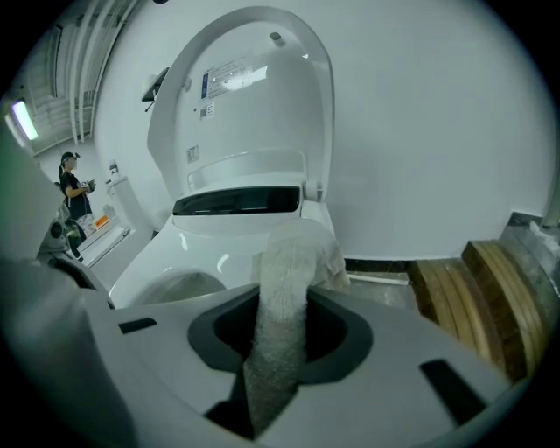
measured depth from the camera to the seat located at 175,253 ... 215 mm.
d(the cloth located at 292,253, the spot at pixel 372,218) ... 492 mm.
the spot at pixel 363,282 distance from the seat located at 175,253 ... 716 mm.
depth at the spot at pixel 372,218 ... 448 mm.
